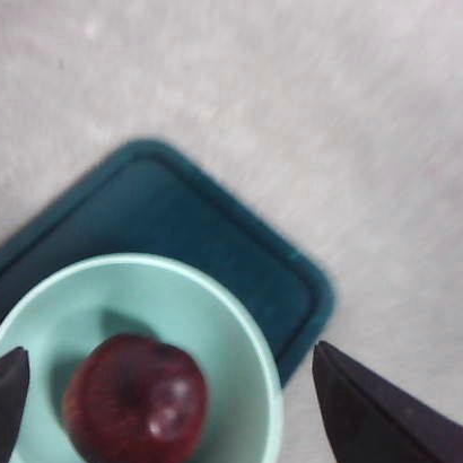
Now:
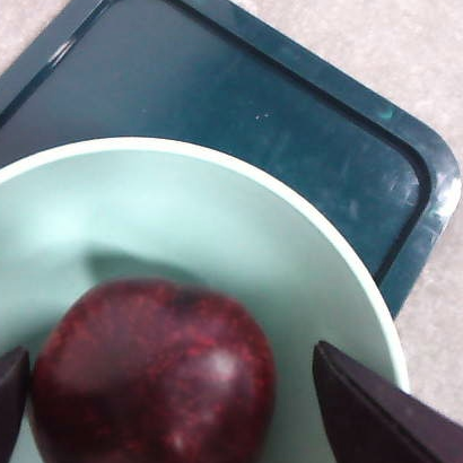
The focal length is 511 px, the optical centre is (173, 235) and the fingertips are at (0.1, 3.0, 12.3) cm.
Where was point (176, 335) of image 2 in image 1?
[157, 367]
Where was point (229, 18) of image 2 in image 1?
[203, 182]
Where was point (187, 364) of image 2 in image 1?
[161, 381]
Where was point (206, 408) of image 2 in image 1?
[170, 406]
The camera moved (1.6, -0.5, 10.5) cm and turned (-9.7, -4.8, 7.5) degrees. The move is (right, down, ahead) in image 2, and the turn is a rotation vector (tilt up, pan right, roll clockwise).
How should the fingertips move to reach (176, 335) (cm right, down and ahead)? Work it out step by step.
Match in image 1: (157, 367)
Lens distortion: small
Without the rotation = (157, 367) rotated by (9.7, 4.8, -7.5) degrees = (211, 276)
Parallax in y = 276 - 335 = -59 px
Pixels from centre = 276 - 235 = 41 px
Depth = (focal length · move down - pixels from centre · move ahead) / parallax = (511 · (-0.5) - 41 · 10.5) / (-59) = (-255.5 - 430.5) / (-59) = -686 / (-59) = 11.6 cm
Right of the camera = (x - centre x) · depth / focal length = (176 - 173) · 11.6 / 511 = 0.1 cm
Down from the camera = (y - centre y) · depth / focal length = (335 - 235) · 11.6 / 511 = 2.3 cm
Offset = (right, down, depth) - fingertips = (0.1, 2.3, 11.6) - (0.1, 3.0, 12.3) = (0.0, -0.7, -0.7) cm
Is that point where the fingertips would close? yes
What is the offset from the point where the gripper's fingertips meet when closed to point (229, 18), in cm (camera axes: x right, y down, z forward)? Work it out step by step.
Match in image 1: (203, 182)
Lens distortion: small
Without the rotation = (203, 182) rotated by (9.7, 4.8, -7.5) degrees = (235, 85)
Parallax in y = 85 - 18 = 67 px
Pixels from centre = 85 - 235 = -150 px
Depth = (focal length · move down - pixels from centre · move ahead) / parallax = (511 · (-0.5) - (-150) · 10.5) / 67 = (-255.5 - (-1575)) / 67 = 1319.5 / 67 = 19.7 cm
Right of the camera = (x - centre x) · depth / focal length = (229 - 173) · 19.7 / 511 = 2.2 cm
Down from the camera = (y - centre y) · depth / focal length = (18 - 235) · 19.7 / 511 = -8.4 cm
Offset = (right, down, depth) - fingertips = (2.2, -8.4, 19.7) - (0.1, 3.0, 12.3) = (2.1, -11.4, 7.4) cm
Is that point where the fingertips would close? no
